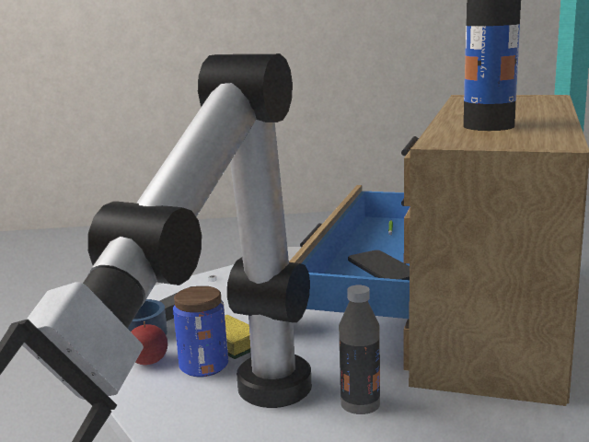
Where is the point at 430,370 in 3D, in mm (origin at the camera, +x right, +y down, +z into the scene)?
(199, 219, 1033)

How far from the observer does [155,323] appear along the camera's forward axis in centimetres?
121.9

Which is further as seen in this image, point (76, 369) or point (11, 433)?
point (11, 433)

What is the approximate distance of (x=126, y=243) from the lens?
73.3cm

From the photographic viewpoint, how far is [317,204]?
426.4cm

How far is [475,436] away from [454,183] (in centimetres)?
33.4

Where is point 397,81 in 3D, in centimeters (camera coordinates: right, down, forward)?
(59.3, -80.6, 407.4)

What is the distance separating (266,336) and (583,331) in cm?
56.5

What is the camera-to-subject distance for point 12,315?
3.02m

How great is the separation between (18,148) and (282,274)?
3.49m

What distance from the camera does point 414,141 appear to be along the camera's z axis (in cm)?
123.0

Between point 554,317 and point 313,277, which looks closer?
point 554,317

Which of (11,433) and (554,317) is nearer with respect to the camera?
(554,317)

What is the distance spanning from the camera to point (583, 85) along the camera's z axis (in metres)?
2.83

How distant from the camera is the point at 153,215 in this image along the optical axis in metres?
0.74

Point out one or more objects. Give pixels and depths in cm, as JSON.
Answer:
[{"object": "bottle", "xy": [359, 354], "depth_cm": 95.9}, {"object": "phone", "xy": [380, 265], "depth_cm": 122.3}]

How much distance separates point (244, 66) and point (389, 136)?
11.096 feet

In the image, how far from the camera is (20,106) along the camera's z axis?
3979 mm
